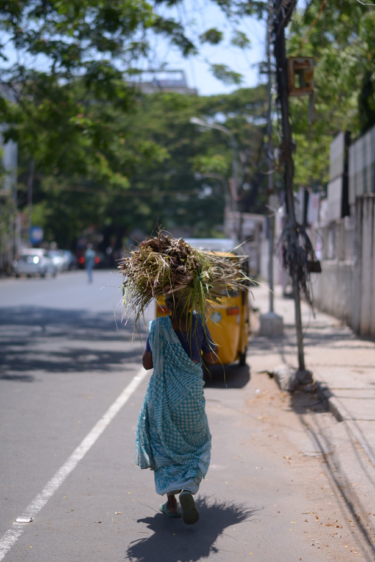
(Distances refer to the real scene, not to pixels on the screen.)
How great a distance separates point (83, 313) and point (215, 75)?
25.4 ft

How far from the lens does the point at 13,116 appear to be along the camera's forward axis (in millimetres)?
13667

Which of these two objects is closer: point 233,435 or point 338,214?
point 233,435

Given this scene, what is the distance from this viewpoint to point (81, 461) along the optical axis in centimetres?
547

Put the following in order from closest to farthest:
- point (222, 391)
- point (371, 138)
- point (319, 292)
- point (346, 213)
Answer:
1. point (222, 391)
2. point (371, 138)
3. point (346, 213)
4. point (319, 292)

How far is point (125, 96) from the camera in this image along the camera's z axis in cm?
1348

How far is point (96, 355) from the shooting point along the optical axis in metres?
11.5

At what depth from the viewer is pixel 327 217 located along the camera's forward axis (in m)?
17.2

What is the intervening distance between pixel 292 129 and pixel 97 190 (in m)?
41.7

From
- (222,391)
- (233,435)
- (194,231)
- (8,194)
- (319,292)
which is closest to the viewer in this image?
(233,435)

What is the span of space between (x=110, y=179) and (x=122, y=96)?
3.81 m

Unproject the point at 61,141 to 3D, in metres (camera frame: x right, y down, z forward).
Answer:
(-2.87, -3.17, 14.55)

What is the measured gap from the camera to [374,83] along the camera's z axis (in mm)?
12413

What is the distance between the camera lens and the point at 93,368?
1008cm

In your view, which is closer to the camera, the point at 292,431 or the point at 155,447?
the point at 155,447

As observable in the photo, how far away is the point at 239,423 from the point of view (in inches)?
271

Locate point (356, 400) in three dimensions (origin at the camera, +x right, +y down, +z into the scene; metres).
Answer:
(1.93, 1.36, 7.29)

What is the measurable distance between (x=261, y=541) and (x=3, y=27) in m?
11.6

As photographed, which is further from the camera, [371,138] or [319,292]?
[319,292]

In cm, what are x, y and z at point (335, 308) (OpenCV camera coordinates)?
(386, 72, 1661)

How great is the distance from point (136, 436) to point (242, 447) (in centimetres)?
198

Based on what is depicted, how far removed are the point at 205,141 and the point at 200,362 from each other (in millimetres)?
47873

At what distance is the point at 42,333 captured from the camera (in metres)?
14.1
